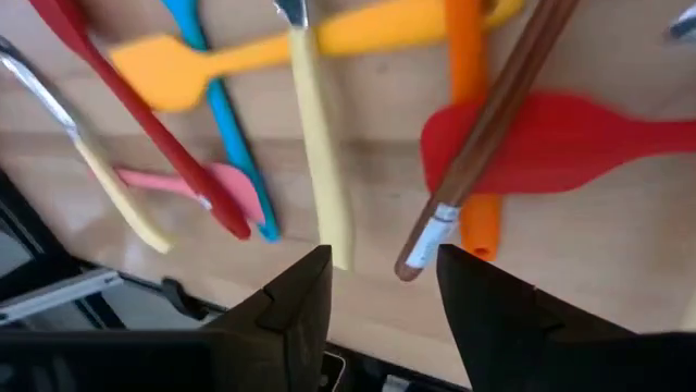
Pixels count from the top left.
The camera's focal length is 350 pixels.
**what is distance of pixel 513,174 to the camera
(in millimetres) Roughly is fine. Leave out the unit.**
130

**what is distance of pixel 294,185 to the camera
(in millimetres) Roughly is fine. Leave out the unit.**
208

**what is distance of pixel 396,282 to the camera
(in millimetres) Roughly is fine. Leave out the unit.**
215

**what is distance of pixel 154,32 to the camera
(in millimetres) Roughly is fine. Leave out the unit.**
189

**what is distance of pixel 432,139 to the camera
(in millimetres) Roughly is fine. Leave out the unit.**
136

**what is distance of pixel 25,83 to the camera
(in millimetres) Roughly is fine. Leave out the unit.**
269

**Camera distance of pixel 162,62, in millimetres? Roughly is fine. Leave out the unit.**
186

